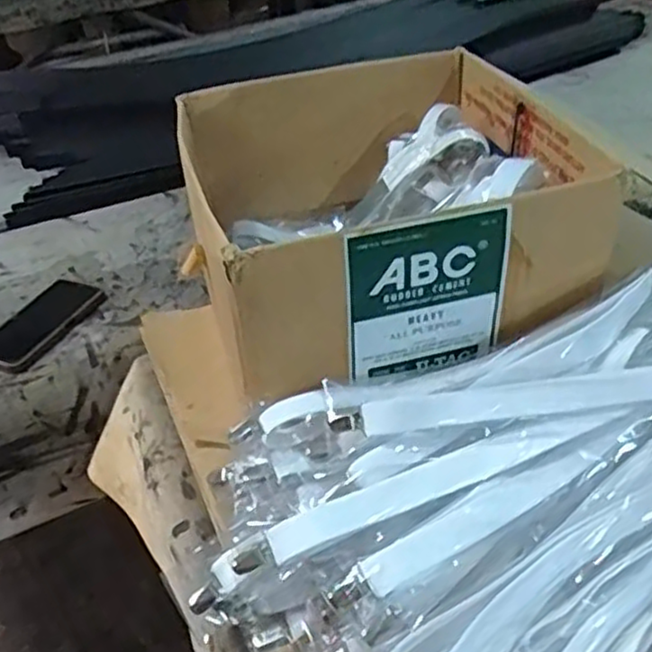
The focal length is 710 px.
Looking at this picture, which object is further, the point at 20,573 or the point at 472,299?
the point at 20,573

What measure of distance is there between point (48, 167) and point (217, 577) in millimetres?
944

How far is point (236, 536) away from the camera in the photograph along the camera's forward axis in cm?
53.9

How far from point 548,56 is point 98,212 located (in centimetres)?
98.0

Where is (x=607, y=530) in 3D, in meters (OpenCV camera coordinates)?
(0.201, 0.146, 0.511)

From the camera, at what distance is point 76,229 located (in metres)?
1.10

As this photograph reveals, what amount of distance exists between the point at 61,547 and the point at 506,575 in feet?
4.18

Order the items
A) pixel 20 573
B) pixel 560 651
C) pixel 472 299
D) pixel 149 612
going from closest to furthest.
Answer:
1. pixel 560 651
2. pixel 472 299
3. pixel 149 612
4. pixel 20 573

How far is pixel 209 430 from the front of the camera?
2.275 feet

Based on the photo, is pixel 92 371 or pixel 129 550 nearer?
pixel 92 371

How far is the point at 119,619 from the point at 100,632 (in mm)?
42

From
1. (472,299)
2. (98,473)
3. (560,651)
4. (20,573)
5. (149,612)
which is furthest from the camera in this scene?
(20,573)

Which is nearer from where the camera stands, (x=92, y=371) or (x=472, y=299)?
(x=472, y=299)

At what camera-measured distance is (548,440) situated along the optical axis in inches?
21.41

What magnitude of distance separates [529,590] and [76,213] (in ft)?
2.96

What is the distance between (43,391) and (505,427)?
528 mm

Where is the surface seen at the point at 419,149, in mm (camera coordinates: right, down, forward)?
(102, -193, 780)

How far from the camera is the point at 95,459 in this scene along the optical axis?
814 millimetres

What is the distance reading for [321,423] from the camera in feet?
1.87

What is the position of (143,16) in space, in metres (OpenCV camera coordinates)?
(-0.687, -1.165, 2.664)

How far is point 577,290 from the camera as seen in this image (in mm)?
640

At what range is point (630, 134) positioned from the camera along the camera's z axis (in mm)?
1147

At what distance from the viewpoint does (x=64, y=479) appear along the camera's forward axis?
2.830 feet
